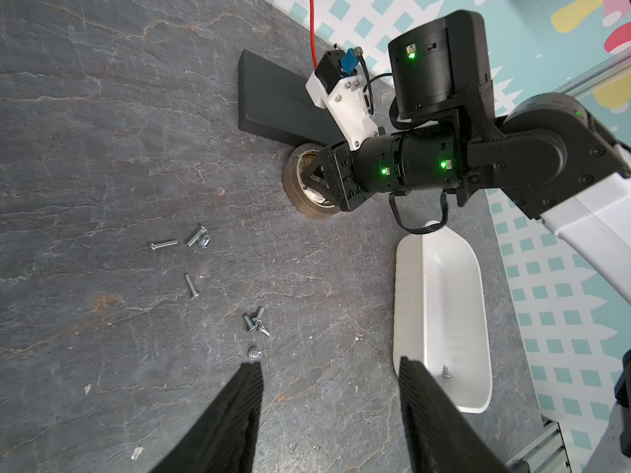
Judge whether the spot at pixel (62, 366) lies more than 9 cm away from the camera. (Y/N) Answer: Y.
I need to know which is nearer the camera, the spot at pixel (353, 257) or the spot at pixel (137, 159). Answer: The spot at pixel (137, 159).
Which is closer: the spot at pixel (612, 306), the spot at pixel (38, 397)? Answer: The spot at pixel (38, 397).
